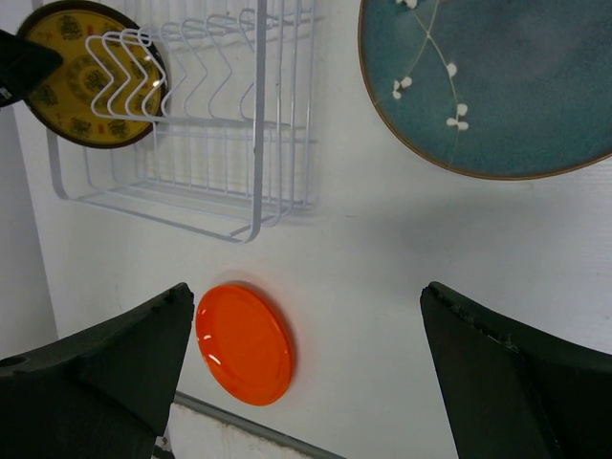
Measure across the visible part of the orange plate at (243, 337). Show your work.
Physical size: about 15.2 cm
Edges: (215, 287), (275, 400)
Size in the image = sqrt((275 - 215)^2 + (400 - 287)^2) = 128 px
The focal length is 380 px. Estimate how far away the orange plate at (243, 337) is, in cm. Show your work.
Depth = focal length * physical size / size in the image = 380 * 15.2 / 128 = 45.1 cm
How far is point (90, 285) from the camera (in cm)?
65.7
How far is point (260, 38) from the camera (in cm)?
25.6
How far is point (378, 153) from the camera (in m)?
0.329
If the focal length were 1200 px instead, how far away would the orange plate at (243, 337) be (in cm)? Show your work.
Depth = focal length * physical size / size in the image = 1200 * 15.2 / 128 = 142.5 cm
